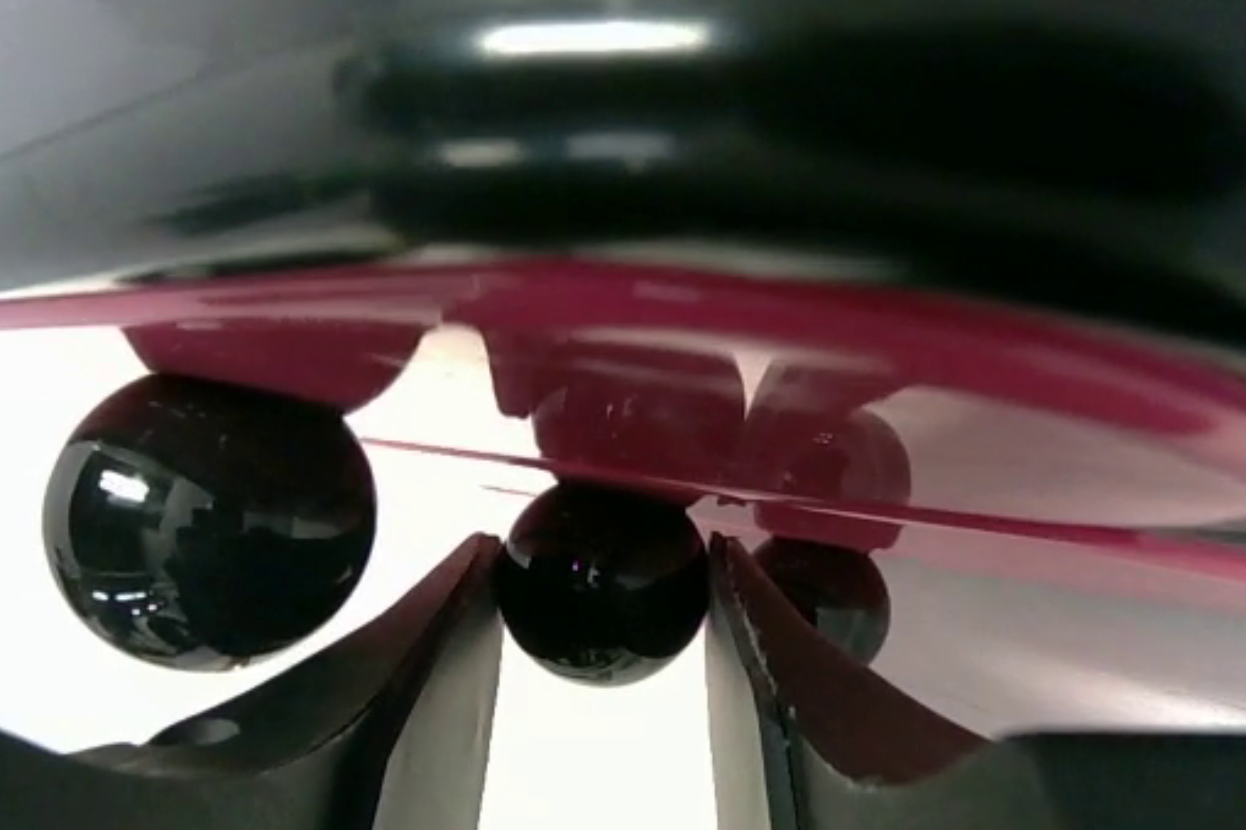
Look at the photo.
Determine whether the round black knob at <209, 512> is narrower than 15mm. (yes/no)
no
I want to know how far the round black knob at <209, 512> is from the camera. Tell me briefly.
Roughly 87mm.
